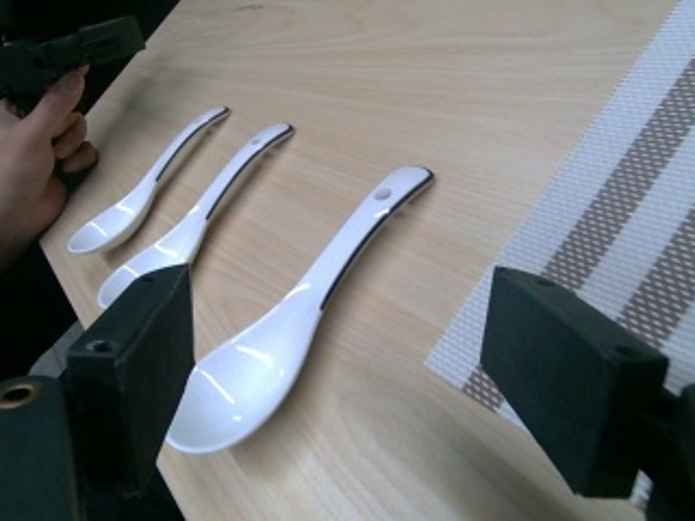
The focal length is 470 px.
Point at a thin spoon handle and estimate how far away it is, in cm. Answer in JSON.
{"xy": [409, 179], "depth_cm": 17.9}
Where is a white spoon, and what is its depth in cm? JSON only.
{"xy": [239, 380], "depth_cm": 16.8}
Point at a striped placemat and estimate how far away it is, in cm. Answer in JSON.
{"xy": [637, 231], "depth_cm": 12.8}
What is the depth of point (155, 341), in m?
0.078
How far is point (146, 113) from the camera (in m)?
0.404
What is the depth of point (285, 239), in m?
0.213
